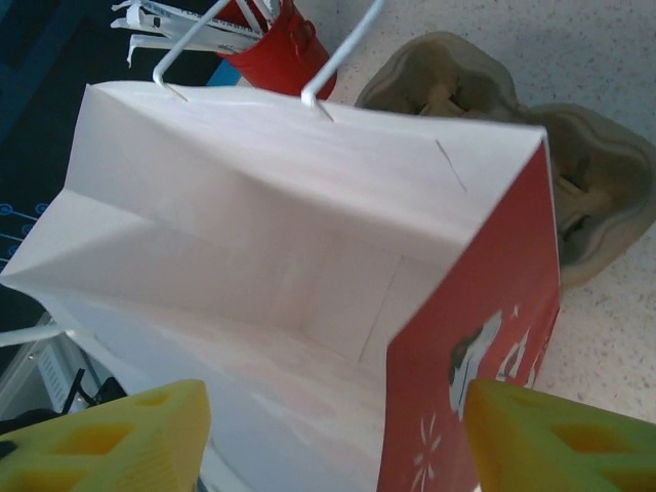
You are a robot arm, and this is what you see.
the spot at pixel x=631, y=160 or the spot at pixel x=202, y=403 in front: spot at pixel x=202, y=403
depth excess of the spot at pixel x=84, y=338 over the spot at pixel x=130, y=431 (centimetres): 8.4
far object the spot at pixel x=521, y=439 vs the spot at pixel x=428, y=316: spot at pixel x=428, y=316
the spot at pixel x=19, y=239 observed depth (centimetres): 55.9
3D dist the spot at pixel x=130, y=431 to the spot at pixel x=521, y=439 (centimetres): 6.6
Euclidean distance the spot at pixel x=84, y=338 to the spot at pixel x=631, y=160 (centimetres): 29.7
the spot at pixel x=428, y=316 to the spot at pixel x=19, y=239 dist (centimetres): 65.5
